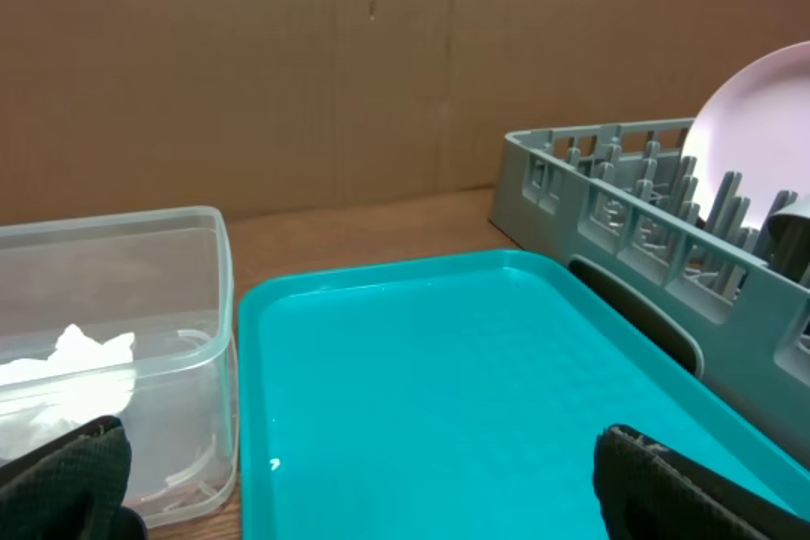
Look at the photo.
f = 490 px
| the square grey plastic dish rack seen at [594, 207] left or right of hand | Right. |
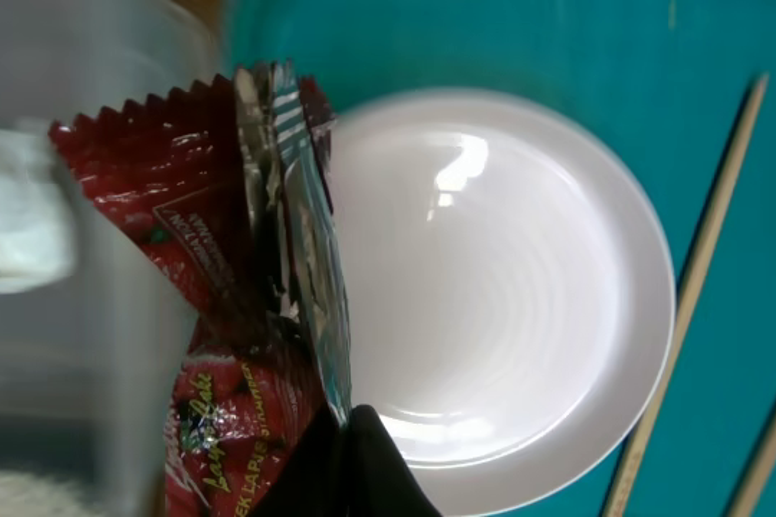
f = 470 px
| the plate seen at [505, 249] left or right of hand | Right. |
